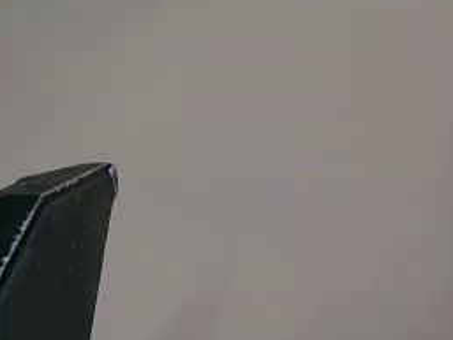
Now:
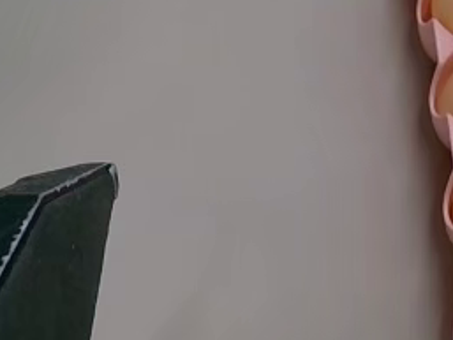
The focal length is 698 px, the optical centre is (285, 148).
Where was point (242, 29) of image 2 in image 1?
out of view
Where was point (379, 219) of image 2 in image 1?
out of view
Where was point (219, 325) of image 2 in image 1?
[310, 196]
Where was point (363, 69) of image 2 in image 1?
out of view
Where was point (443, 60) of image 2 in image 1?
out of view
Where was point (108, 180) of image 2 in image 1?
on the gripper
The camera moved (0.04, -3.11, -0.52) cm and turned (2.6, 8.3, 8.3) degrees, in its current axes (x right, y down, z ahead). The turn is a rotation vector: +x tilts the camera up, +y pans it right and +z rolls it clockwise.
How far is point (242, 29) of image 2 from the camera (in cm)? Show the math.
Match in image 1: out of view, so can't triangulate
Depth by eye ≈ 29.3 cm
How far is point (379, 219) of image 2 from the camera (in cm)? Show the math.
Match in image 1: out of view, so can't triangulate
Depth by eye ≈ 26.8 cm
